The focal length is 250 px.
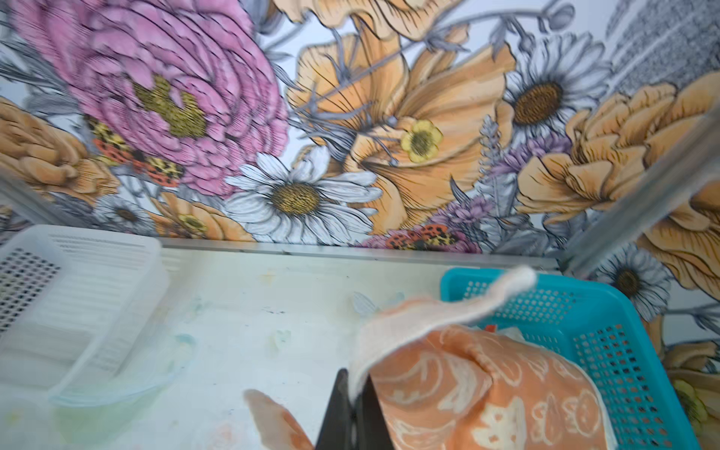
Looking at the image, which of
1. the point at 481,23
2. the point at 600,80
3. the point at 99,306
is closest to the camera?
the point at 481,23

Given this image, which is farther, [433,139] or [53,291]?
[53,291]

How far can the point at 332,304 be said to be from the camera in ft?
1.64

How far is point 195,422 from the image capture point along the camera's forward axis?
40.7 cm

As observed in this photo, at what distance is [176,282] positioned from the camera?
1.825ft

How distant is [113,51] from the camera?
13.00 inches

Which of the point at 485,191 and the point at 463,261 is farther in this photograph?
the point at 463,261

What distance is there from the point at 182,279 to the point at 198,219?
5.19 inches

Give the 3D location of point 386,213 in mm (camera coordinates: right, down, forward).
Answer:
(66, -45, 499)

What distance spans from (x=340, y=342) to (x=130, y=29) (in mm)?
508

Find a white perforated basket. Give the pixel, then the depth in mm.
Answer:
(58, 291), 563 mm

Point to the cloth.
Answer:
(487, 390)

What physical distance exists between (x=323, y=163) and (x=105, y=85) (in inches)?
12.80

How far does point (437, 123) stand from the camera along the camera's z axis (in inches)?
13.76

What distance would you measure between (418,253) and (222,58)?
1.539ft

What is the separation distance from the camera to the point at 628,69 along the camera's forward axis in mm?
280

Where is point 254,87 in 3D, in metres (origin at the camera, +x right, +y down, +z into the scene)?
(-0.135, -0.192, 0.344)

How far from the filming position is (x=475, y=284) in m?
0.41

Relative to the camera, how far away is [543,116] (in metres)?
0.33
